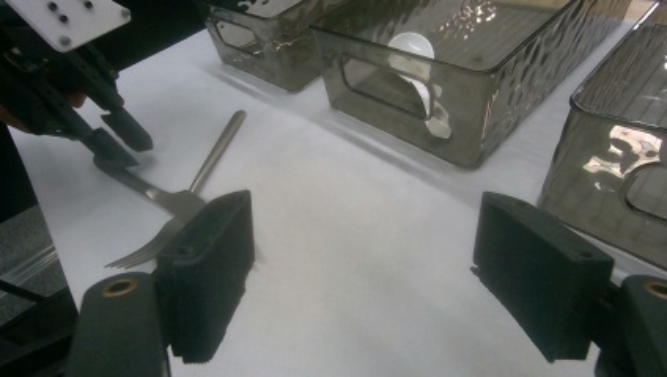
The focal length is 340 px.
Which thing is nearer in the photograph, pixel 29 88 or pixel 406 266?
pixel 406 266

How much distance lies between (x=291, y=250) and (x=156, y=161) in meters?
0.178

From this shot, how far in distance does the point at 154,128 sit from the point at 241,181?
14.8cm

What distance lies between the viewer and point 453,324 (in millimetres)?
174

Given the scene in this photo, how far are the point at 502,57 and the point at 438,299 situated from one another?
24.8 cm

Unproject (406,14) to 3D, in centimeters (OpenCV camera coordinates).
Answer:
(7.3, -17.3, 33.5)

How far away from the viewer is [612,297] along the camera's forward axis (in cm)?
6.8

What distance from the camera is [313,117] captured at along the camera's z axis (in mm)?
313

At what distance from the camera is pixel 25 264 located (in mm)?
1134

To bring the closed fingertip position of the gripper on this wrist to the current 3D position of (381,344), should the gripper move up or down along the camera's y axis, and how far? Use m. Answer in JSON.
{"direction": "down", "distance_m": 0.071}

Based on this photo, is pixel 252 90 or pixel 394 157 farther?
pixel 252 90

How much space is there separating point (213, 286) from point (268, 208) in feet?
0.593

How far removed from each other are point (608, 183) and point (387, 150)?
14.0 centimetres

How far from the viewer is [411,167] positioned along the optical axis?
0.250m

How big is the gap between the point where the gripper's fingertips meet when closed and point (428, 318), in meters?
0.098

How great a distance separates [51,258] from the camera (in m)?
1.132

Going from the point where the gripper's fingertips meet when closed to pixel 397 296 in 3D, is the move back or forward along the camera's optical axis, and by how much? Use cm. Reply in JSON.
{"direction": "forward", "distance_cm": 7.7}

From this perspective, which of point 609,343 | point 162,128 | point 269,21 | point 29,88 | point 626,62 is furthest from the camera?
point 162,128

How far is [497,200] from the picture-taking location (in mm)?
94

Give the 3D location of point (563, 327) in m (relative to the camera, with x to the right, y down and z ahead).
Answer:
(0.049, 0.029, 0.072)

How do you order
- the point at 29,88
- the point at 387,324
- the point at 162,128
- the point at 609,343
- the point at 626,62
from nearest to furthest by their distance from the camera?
the point at 609,343 → the point at 387,324 → the point at 626,62 → the point at 29,88 → the point at 162,128

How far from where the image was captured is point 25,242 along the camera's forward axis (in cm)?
119.7

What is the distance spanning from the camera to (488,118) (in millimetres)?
205

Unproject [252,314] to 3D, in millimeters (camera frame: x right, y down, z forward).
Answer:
(-46, 73, 198)

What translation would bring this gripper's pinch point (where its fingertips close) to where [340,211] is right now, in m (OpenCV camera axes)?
(-0.003, 0.007, 0.123)

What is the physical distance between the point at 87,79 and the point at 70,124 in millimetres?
40

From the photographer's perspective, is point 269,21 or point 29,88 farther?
point 269,21
